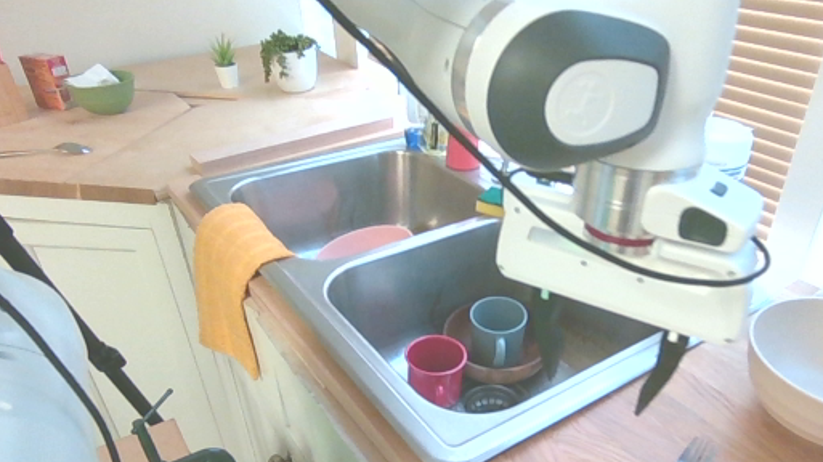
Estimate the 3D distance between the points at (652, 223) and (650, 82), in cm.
9.9
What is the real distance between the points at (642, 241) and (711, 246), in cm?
4.8
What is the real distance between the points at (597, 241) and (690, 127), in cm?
10.7
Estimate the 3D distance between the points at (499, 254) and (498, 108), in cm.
19.5
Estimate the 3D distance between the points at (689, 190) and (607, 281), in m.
0.10
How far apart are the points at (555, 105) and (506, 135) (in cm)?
3.1
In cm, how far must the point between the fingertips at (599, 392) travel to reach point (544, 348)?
6.2
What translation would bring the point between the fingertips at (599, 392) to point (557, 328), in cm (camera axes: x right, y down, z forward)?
-4.0, -5.7, -2.3
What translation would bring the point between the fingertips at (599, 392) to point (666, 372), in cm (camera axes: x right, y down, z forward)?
3.9, -2.2, -6.1
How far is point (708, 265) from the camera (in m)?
0.42
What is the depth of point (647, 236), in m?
0.43
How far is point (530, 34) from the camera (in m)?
0.32
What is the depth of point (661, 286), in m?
0.45
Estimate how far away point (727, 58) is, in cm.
37.1
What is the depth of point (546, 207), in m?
0.47
